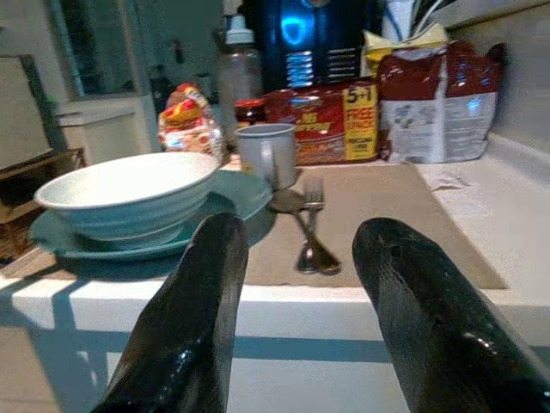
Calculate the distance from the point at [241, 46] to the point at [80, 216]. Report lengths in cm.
That's roughly 47 centimeters.
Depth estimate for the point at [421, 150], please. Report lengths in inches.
That's 20 inches.
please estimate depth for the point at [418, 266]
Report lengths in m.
Its depth is about 0.07 meters.
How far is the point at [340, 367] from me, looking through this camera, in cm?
27 centimeters or so.
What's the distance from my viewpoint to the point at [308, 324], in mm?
The point at [308, 324] sits about 253 millimeters away.
